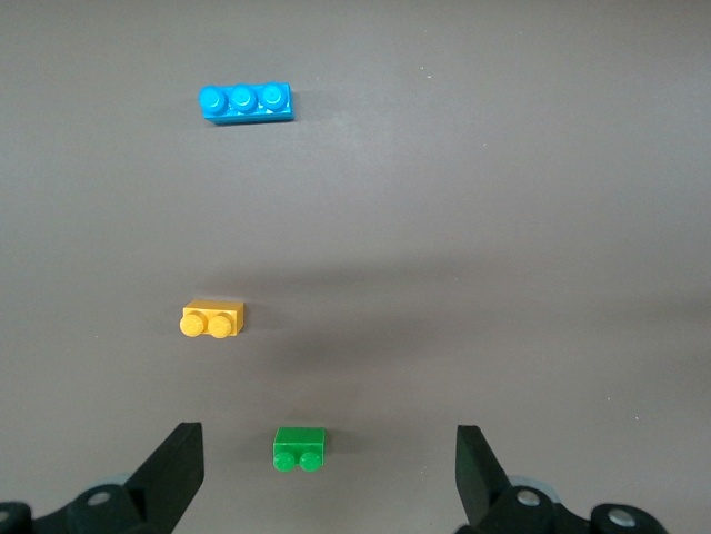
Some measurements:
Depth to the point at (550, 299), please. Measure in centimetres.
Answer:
55.3
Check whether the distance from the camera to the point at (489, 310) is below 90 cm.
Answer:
Yes
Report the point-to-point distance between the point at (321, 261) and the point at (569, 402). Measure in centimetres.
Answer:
38.5
